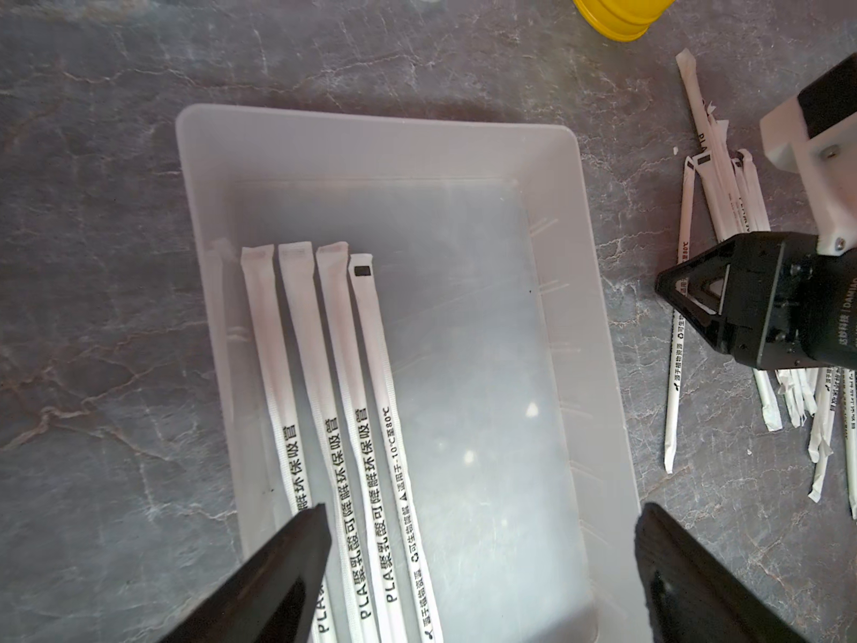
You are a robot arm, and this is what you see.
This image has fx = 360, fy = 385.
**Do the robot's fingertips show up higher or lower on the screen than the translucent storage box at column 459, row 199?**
Lower.

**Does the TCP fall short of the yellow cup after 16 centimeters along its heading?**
Yep.

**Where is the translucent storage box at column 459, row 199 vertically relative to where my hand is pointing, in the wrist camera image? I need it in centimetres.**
Up by 4.9 centimeters.

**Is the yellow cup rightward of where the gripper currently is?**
Yep.

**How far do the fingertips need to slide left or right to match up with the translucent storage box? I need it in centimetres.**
Left by 1.2 centimeters.

